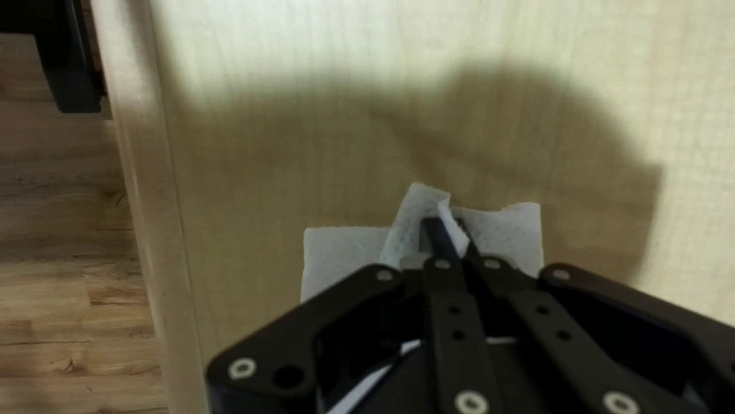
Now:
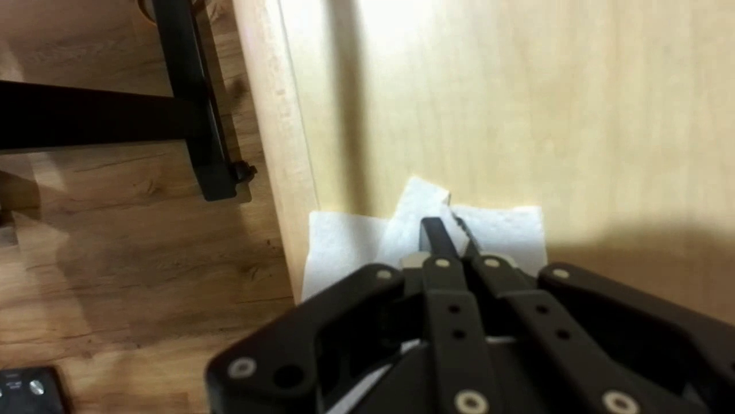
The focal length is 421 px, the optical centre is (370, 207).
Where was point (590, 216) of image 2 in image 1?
hidden
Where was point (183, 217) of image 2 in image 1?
[28, 125]
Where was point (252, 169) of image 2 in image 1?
hidden
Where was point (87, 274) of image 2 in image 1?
out of view
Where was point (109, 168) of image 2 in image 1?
out of view
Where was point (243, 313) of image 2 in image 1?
[104, 241]
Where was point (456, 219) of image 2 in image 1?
moved
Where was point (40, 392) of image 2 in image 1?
out of view
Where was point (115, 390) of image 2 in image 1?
out of view
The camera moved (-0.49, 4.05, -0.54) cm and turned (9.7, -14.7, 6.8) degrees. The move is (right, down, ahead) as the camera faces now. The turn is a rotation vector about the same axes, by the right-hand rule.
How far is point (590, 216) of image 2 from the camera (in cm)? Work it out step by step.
Same point in image 1: hidden, so can't triangulate
Depth ~ 16.6 cm
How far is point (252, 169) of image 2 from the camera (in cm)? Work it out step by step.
Same point in image 1: hidden, so can't triangulate
Depth ~ 100.8 cm
